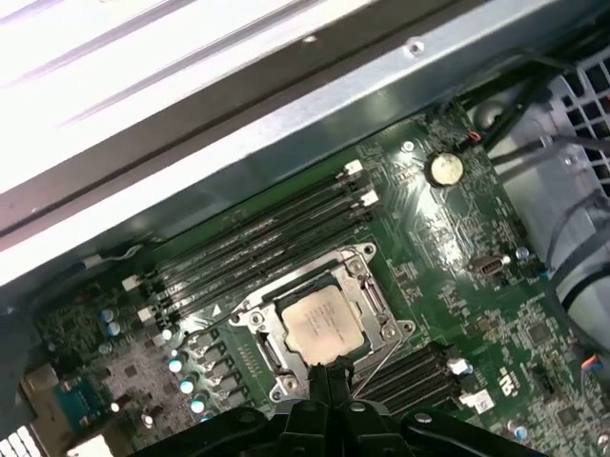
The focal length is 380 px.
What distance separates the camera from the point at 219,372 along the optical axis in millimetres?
234

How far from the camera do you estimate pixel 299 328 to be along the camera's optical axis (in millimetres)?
234

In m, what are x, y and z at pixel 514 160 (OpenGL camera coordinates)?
(0.145, 0.051, -0.259)

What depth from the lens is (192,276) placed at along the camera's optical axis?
23.7 cm

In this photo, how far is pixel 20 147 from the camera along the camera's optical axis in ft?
0.819

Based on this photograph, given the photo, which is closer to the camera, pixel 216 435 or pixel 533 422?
pixel 216 435

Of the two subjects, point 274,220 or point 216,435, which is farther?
point 274,220

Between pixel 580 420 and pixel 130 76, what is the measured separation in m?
0.377

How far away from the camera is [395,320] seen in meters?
0.239

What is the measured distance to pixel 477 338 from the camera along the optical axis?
0.245 meters

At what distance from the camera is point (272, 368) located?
0.769 feet

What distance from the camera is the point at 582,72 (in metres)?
0.223

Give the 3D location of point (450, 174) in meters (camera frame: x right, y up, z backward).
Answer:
(0.092, 0.037, -0.236)

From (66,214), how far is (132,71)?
7.96 inches

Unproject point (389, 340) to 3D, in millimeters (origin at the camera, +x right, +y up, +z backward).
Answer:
(54, -67, -238)

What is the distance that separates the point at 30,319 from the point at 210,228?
10.8 cm

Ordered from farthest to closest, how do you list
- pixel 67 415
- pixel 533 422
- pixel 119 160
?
pixel 533 422
pixel 67 415
pixel 119 160

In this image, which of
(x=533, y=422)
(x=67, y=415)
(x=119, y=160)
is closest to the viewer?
(x=119, y=160)

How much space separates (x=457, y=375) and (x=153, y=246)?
8.08 inches

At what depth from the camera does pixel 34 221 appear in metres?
0.087

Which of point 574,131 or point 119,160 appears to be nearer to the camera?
point 119,160

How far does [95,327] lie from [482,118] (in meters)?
0.291

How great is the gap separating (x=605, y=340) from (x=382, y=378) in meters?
0.163
